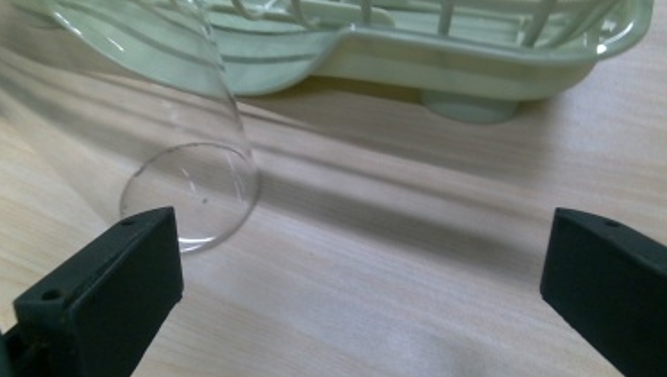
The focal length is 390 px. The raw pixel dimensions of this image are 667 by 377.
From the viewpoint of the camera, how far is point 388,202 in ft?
0.531

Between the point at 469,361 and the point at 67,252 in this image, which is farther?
the point at 67,252

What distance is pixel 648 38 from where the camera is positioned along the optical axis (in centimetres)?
21.8

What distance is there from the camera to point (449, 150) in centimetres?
17.7

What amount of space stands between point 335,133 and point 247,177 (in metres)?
0.047

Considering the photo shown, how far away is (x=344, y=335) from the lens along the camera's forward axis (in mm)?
131

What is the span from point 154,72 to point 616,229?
0.760ft

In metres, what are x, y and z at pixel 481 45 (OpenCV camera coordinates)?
(0.053, -0.051, 0.140)

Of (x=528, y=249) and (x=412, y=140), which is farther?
(x=412, y=140)

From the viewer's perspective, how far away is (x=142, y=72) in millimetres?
227

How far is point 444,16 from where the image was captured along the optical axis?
0.454ft

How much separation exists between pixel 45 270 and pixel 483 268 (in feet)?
0.558

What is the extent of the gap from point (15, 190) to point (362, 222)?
16.3 cm

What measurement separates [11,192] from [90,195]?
40 mm

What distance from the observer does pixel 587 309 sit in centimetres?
7.9

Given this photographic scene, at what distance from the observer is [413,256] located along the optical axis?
14.7cm

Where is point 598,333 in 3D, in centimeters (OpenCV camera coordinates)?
(5.2, 2.9, 7.7)

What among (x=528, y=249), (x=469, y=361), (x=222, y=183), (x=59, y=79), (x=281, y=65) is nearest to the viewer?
(x=469, y=361)

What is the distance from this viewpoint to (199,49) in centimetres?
22.5

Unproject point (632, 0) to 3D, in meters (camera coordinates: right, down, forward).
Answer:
(0.105, -0.066, 0.139)

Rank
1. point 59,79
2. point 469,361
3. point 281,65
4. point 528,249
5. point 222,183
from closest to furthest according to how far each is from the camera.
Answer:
point 469,361
point 528,249
point 222,183
point 281,65
point 59,79

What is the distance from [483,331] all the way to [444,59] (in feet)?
0.328
